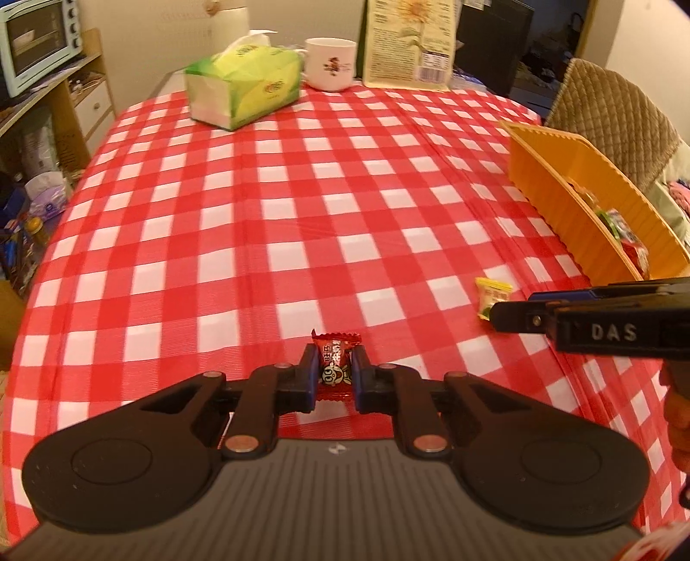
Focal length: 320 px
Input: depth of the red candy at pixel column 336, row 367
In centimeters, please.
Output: I'd estimate 13.4 centimeters.
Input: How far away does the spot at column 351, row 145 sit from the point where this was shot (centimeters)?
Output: Estimated at 35.9 centimeters.
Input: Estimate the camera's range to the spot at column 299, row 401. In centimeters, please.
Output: 9.2 centimeters, roughly.
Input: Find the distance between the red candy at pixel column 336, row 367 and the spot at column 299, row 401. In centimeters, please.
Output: They're about 4.4 centimeters apart.
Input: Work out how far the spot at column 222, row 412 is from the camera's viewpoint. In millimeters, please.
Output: That's 84 millimeters.
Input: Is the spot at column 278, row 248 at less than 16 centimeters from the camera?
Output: no
